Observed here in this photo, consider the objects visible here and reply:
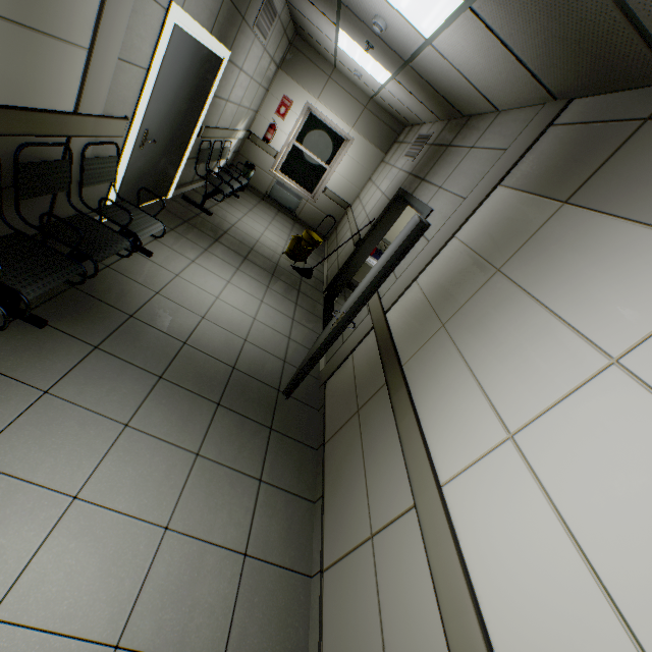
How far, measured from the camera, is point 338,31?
473 centimetres

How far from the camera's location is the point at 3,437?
173 centimetres

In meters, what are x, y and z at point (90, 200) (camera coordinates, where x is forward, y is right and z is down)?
(3.26, -2.36, -1.26)

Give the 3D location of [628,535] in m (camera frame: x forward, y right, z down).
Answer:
(0.98, 0.90, 0.63)

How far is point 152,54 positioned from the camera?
2.91 m

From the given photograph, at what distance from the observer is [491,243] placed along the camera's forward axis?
2.32 meters

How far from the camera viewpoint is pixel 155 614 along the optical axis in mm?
1564

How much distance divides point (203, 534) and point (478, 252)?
262 centimetres

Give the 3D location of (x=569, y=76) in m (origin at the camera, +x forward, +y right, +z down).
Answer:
(2.15, 1.61, -1.65)

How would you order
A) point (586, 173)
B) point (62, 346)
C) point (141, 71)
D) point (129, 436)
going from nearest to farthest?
1. point (586, 173)
2. point (129, 436)
3. point (62, 346)
4. point (141, 71)

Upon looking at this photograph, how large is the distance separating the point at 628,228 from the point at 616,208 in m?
0.17

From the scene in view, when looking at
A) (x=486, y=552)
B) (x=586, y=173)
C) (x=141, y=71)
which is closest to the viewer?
(x=486, y=552)

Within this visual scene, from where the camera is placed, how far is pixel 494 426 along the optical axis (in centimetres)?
155

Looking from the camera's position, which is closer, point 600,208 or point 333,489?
point 600,208

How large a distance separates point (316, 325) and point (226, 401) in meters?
2.30

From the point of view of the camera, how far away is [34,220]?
268 cm

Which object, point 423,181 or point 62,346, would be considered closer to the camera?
point 62,346

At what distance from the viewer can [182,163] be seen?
16.2ft

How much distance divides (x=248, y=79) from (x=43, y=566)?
682cm

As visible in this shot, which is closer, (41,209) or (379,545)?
(379,545)

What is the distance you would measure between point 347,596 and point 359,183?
27.3 ft

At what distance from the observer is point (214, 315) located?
360 cm

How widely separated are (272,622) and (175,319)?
2.49 m
